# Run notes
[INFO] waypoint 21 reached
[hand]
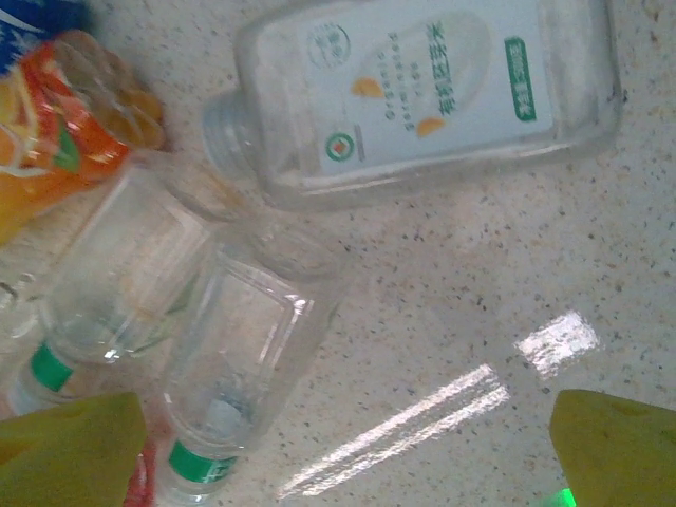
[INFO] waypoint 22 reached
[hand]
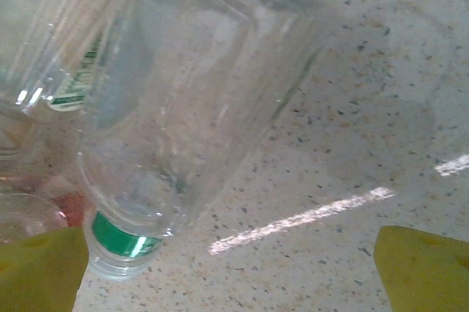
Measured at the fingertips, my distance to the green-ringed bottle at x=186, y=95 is 47 mm.
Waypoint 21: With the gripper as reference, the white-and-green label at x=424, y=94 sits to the right.
